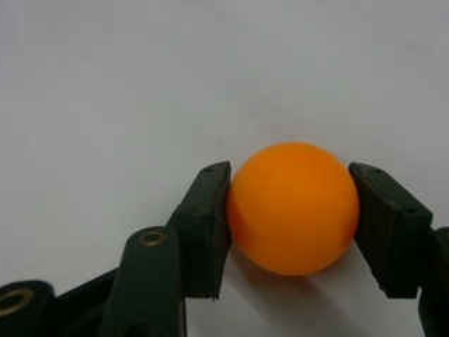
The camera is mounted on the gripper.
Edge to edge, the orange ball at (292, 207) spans 3 centimeters.
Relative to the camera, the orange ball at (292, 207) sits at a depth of 7 centimeters.
